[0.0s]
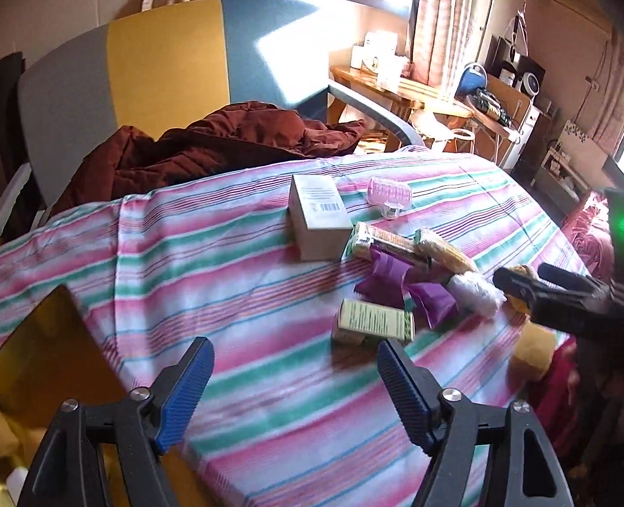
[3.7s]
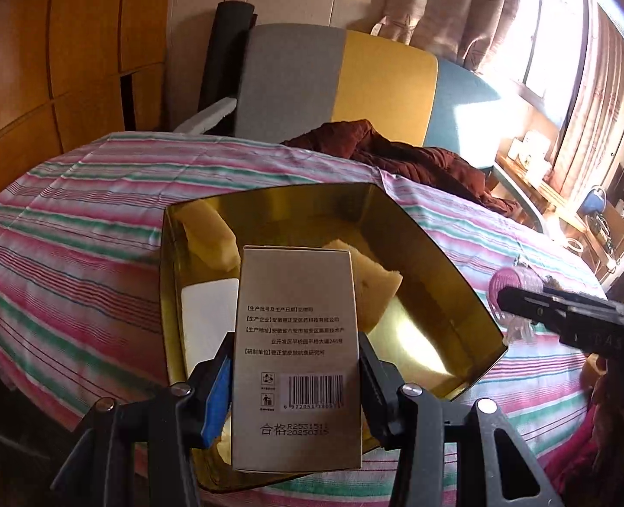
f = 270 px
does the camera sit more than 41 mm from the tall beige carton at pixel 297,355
Yes.
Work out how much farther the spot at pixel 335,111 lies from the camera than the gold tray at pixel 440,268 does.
642 mm.
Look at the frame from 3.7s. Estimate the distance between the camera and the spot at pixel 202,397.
68 mm.
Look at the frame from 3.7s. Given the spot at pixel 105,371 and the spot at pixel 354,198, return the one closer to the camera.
The spot at pixel 105,371.
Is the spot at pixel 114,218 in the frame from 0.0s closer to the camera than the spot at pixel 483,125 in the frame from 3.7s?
Yes.
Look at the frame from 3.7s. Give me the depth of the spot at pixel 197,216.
243 mm.
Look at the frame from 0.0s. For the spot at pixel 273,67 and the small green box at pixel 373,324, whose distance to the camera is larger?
The spot at pixel 273,67.
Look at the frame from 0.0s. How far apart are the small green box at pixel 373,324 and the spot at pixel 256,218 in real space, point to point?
196 mm.
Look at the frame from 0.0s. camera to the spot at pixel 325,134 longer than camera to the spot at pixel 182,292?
Yes.
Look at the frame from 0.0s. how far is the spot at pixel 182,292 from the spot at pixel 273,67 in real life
839 mm.
